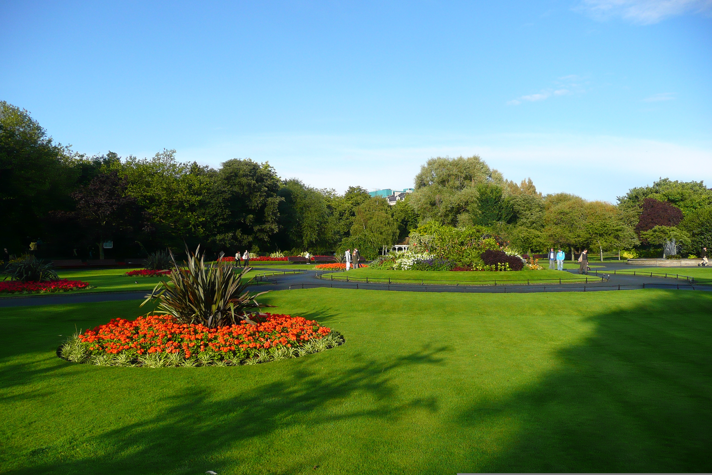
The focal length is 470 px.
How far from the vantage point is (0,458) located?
4.64 metres

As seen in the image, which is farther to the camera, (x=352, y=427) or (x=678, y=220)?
(x=678, y=220)

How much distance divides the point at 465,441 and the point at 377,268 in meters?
28.1

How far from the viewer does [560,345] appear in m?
10.7

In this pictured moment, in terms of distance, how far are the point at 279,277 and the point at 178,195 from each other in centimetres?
3062

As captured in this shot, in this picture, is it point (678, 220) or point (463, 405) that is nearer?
point (463, 405)

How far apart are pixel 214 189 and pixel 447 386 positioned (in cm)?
5381

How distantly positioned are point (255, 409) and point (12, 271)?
22.6 m

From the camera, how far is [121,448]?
493cm

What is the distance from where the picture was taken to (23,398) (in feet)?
20.8

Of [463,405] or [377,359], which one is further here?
[377,359]

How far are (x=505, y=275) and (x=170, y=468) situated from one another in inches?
995

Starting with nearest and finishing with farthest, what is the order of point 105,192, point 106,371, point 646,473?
point 646,473 < point 106,371 < point 105,192

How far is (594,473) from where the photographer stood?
4.45 metres

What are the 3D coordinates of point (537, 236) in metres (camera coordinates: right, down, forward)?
(22.31, -0.15, 57.16)

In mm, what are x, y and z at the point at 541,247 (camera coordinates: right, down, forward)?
(22598, 1201, 56719)

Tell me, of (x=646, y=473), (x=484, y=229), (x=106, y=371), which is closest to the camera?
(x=646, y=473)

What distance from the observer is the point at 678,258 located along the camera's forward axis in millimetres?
50750

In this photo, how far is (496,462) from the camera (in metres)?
4.69

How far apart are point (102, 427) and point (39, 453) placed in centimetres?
74

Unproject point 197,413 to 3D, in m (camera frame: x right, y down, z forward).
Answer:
(-2.02, 2.25, 5.95)

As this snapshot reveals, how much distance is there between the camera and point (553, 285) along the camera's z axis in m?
24.1

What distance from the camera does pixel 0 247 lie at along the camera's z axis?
144ft
